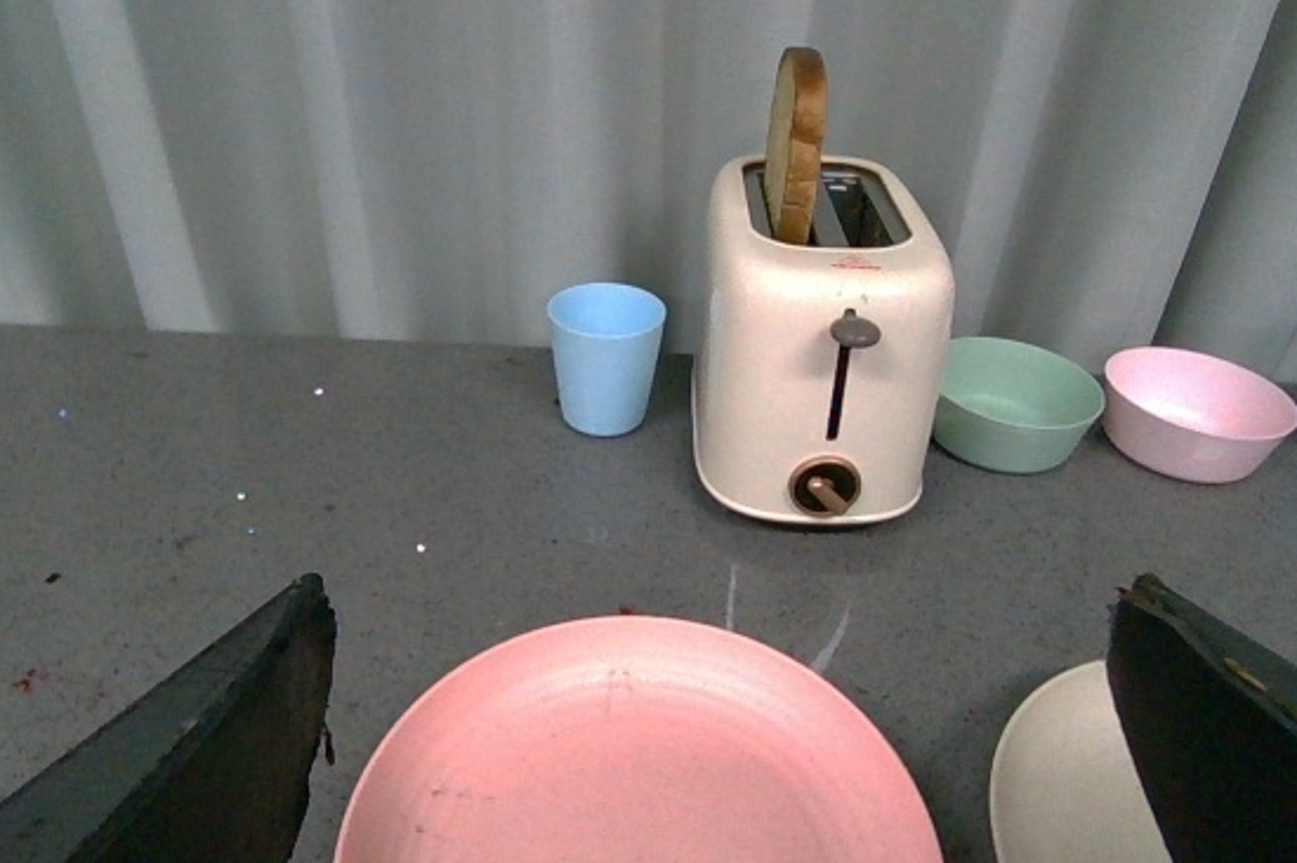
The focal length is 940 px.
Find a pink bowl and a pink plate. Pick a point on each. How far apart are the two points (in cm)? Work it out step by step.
Pink bowl: pixel (1218, 404), depth ≈ 67.4 cm
Pink plate: pixel (630, 788), depth ≈ 41.1 cm
Difference in the image plane ≈ 45.6 cm
Depth difference = 67.4 - 41.1 = 26.3 cm
Total distance = √(difference in the image plane² + depth difference²) = √(45.6² + 26.3²) = 52.6 cm
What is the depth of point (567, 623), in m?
0.45
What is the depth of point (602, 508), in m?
0.58
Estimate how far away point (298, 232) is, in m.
0.72
